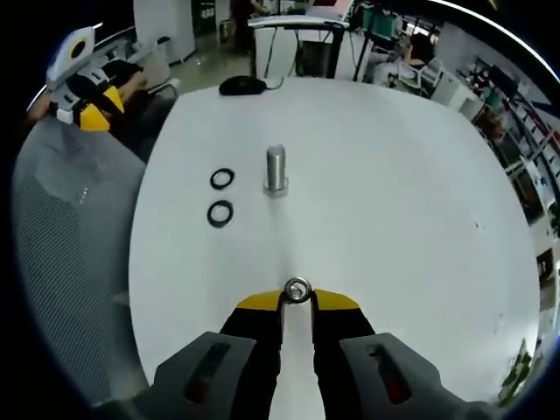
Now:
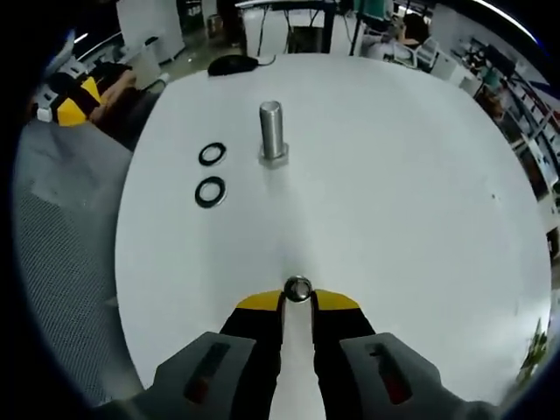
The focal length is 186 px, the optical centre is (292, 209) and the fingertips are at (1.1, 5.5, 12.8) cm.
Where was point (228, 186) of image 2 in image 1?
[236, 210]
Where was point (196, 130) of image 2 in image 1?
[207, 153]
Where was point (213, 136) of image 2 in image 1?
[222, 160]
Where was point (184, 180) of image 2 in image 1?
[195, 200]
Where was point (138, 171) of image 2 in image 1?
[152, 183]
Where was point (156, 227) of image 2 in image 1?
[169, 238]
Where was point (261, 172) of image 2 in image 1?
[264, 201]
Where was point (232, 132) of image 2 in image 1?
[240, 157]
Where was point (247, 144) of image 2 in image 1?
[253, 171]
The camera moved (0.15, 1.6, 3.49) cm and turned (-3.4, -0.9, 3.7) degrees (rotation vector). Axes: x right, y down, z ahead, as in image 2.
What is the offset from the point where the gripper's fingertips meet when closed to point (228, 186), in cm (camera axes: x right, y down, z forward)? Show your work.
Same point in image 1: (236, 210)
Lens distortion: too large to triangulate
Depth ≈ 17.9 cm
Right of the camera ≈ -6.5 cm
Down from the camera ≈ -2.2 cm
Offset = (right, down, depth) - fingertips = (-6.5, -2.2, 17.9) - (1.1, 5.5, 12.8) = (-7.6, -7.7, 5.1) cm
Between the fingers? no
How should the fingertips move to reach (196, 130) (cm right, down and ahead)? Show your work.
Same point in image 1: (207, 153)
Lens distortion: too large to triangulate
Depth ≈ 21.8 cm
Right of the camera ≈ -13.5 cm
Down from the camera ≈ -11.0 cm
Offset = (right, down, depth) - fingertips = (-13.5, -11.0, 21.8) - (1.1, 5.5, 12.8) = (-14.6, -16.5, 9.0) cm
Between the fingers? no
